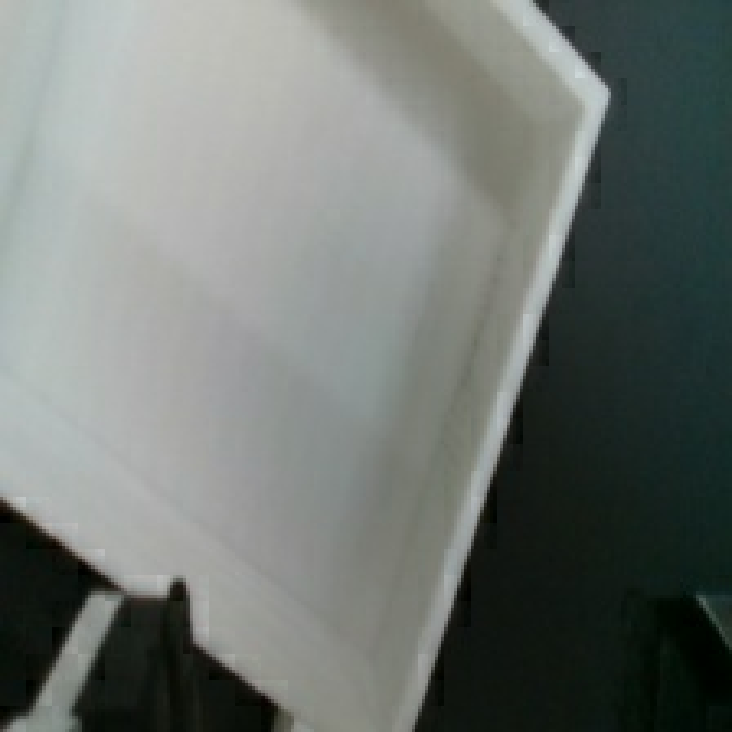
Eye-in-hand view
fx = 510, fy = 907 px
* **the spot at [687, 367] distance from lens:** 16 cm
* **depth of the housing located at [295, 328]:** 14 cm
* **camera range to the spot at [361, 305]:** 14 cm
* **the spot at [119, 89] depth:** 13 cm
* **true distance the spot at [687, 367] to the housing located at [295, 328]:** 12 cm
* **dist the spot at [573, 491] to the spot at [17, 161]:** 16 cm
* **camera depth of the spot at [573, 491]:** 16 cm
